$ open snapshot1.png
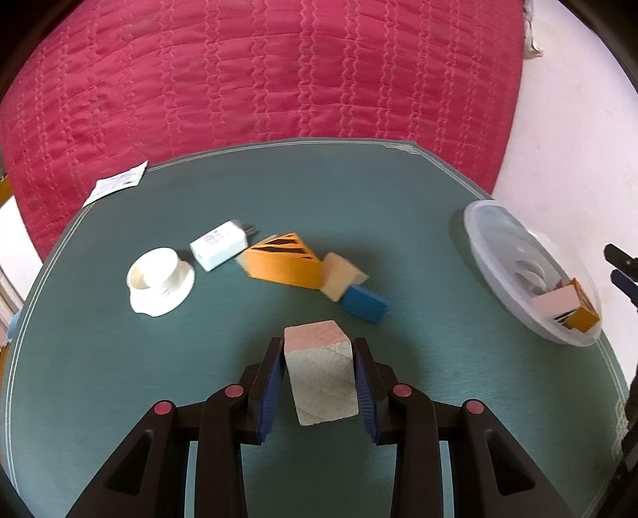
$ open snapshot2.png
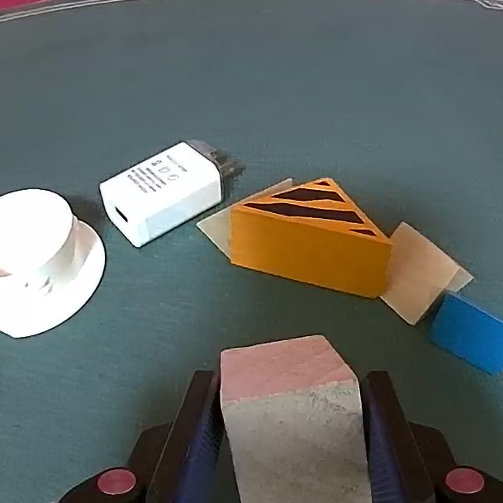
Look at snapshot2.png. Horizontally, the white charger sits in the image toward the left.
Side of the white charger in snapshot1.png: left.
